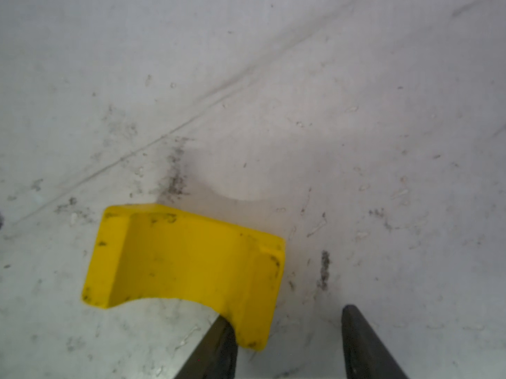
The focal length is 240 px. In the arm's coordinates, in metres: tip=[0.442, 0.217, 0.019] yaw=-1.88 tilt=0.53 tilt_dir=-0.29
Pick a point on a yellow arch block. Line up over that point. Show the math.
Yellow arch block: pixel (182, 260)
Going straight down, the gripper lands at: (286, 313)
Offset right in the image ≈ -0.036 m
Offset up in the image ≈ 0.025 m
Image right, in the arm's axes = (cos(yaw), sin(yaw)) = (cos(-1.88), sin(-1.88)) = (-0.304, -0.953)
Image up, in the arm's axes = (-sin(yaw), cos(yaw)) = (0.953, -0.304)
Move = offset right * image right + offset up * image up = -0.036 * (-0.304, -0.953) + 0.025 * (0.953, -0.304) = (0.035, 0.027) m
Goal = tip + move = (0.442, 0.217) + (0.035, 0.027) = (0.477, 0.244) m
Distance to move = sqrt(0.035^2 + 0.027^2) = 0.044 m
Lined up before moving (within 0.02 m)? 0.044 >= 0.02, so no
